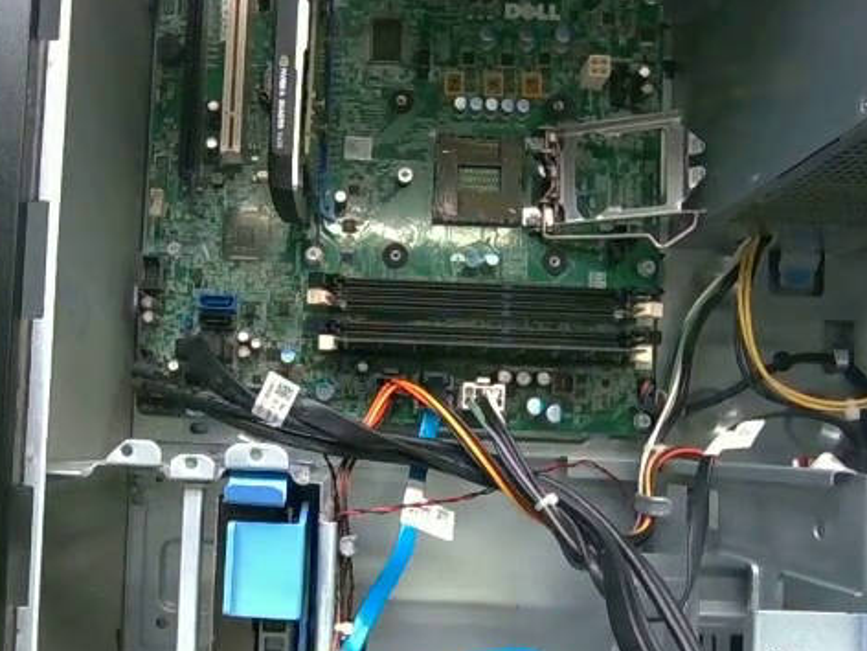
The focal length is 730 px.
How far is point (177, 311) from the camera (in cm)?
34.3
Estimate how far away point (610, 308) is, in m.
0.333
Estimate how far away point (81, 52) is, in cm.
24.5
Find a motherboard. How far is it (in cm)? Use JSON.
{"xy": [366, 124], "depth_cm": 34.7}
